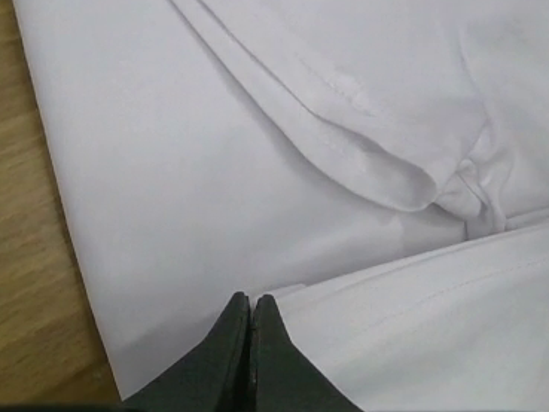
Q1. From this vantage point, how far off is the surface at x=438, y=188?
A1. 21.2 centimetres

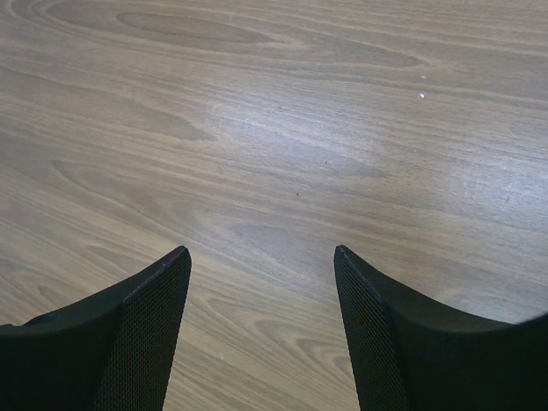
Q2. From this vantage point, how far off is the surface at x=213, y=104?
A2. 27.3 centimetres

